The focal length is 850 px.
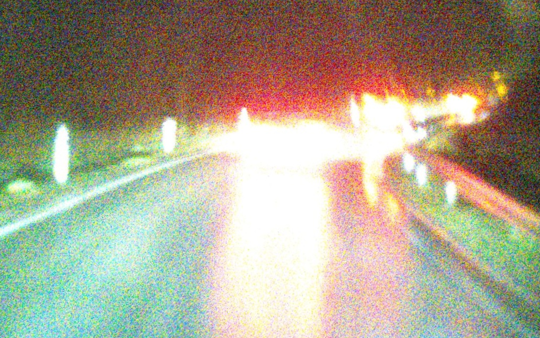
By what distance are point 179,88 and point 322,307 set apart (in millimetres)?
35193

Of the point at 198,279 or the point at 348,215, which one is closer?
the point at 198,279

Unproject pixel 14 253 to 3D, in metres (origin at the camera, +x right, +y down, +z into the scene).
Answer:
(-2.75, 0.87, 9.12)

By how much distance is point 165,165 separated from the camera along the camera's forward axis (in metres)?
22.4

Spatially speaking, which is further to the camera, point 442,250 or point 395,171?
point 395,171

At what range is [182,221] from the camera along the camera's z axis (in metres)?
12.0

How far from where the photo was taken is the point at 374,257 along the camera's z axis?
31.2ft

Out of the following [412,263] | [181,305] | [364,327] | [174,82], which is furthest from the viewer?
[174,82]

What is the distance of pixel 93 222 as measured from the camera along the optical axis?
11.8 metres

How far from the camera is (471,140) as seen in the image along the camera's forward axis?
4178 cm

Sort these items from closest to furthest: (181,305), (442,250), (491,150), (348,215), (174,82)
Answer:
(181,305), (442,250), (348,215), (491,150), (174,82)

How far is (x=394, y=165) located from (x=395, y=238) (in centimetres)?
1199

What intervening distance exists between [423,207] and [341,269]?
5540mm

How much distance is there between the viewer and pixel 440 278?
8.59 metres

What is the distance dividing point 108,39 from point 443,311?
31630 mm

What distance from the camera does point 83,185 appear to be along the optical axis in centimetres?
1642

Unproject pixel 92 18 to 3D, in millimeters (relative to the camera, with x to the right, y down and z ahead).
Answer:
(-9597, -7729, 45468)

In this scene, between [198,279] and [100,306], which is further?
[198,279]

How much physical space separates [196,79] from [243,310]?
1330 inches

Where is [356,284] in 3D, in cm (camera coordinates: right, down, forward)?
(79, 101, 804)

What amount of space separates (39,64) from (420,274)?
30977 mm

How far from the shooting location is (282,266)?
8.92m

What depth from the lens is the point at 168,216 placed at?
488 inches
